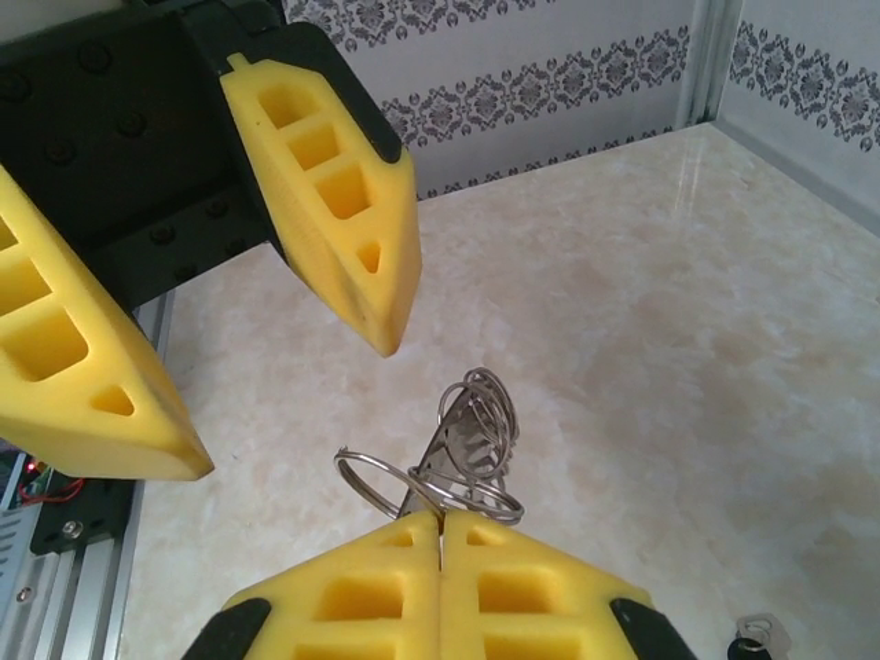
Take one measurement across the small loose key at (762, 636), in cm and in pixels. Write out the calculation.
Real size ≈ 3.0 cm
Edges: (736, 636), (788, 636)
Apparent size = 788 - 736 = 52 px
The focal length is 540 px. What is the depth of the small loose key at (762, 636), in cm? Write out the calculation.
Distance from the camera = focal length * real size / apparent size = 540 * 3.0 / 52 = 31.2 cm
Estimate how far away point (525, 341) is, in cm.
49.1
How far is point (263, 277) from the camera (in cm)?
62.1
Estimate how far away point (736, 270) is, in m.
0.512
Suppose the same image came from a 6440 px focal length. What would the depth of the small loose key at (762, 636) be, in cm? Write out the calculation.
Distance from the camera = focal length * real size / apparent size = 6440 * 3.0 / 52 = 371.5 cm
